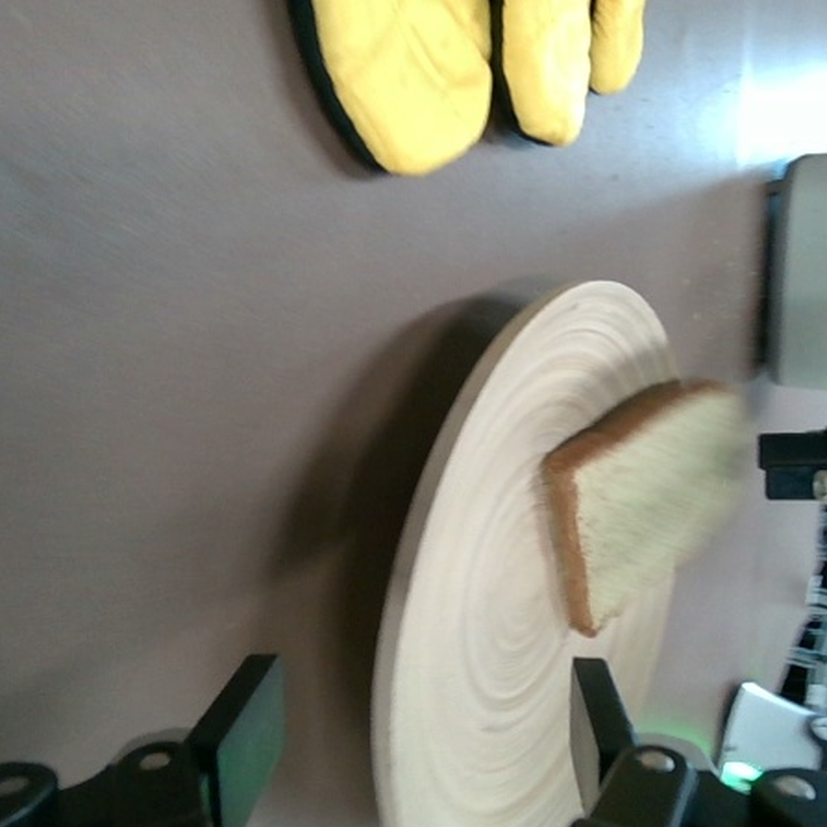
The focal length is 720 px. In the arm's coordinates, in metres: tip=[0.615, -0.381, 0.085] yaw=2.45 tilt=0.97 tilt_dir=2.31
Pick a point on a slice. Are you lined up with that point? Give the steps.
Slice: at (642, 483)
Spot straight below the gripper: (190, 622)
Offset right in the image ~ 0.257 m
Offset up in the image ~ -0.011 m, ignoring height (the point only appears above the landing spot because of the viewpoint)
Image right, in the arm's axes = (cos(yaw), sin(yaw)) = (cos(2.45), sin(2.45)) = (-0.770, 0.638)
Image up, in the arm's axes = (-sin(yaw), cos(yaw)) = (-0.638, -0.770)
Move = offset right * image right + offset up * image up = 0.257 * (-0.770, 0.638) + (-0.011) * (-0.638, -0.770) = (-0.191, 0.172) m
Target = tip + move = (0.615, -0.381) + (-0.191, 0.172) = (0.424, -0.209) m
Distance to move = sqrt((-0.191)**2 + 0.172**2) = 0.257 m
Lined up (within 0.02 m)? 0.257 >= 0.02, so no
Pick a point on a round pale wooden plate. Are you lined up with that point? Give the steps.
Round pale wooden plate: at (478, 796)
Spot straight below the gripper: (190, 622)
Offset right in the image ~ 0.121 m
Offset up in the image ~ -0.130 m
Image right, in the arm's axes = (cos(yaw), sin(yaw)) = (cos(2.45), sin(2.45)) = (-0.770, 0.638)
Image up, in the arm's axes = (-sin(yaw), cos(yaw)) = (-0.638, -0.770)
Move = offset right * image right + offset up * image up = 0.121 * (-0.770, 0.638) + (-0.130) * (-0.638, -0.770) = (-0.010, 0.177) m
Target = tip + move = (0.615, -0.381) + (-0.010, 0.177) = (0.605, -0.204) m
Distance to move = sqrt((-0.010)**2 + 0.177**2) = 0.177 m
Lined up (within 0.02 m)? 0.177 >= 0.02, so no
